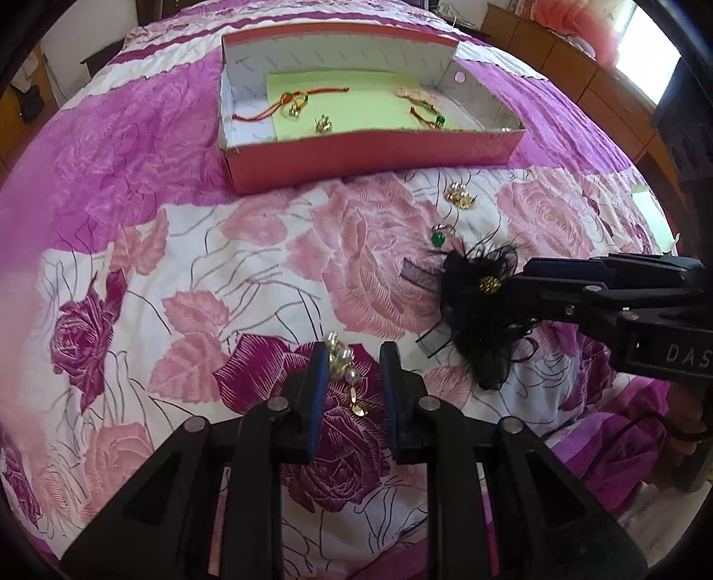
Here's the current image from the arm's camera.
true distance the point at [326, 490] to the point at [372, 216] ... 16.3 cm
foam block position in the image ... foam block not visible
range the point at [530, 162] to the red cardboard box at [374, 152] ... 20.6 cm
camera depth of the point at [330, 438] ... 11.0 cm
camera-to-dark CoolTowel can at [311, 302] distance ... no dark CoolTowel can visible
